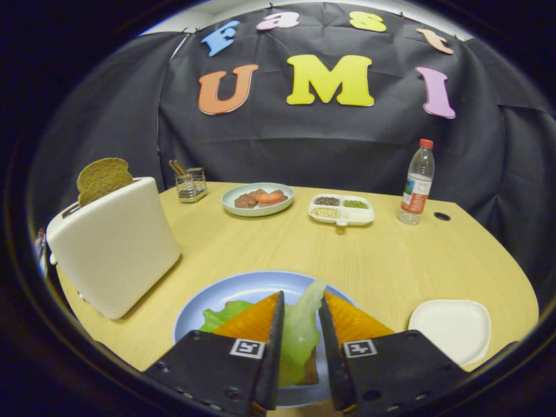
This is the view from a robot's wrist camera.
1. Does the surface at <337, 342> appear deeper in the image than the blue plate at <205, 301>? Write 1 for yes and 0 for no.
0
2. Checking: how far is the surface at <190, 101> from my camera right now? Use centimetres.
approximately 73.8 cm
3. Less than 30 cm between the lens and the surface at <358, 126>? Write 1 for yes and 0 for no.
0
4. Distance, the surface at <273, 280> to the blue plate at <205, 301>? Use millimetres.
approximately 96 mm
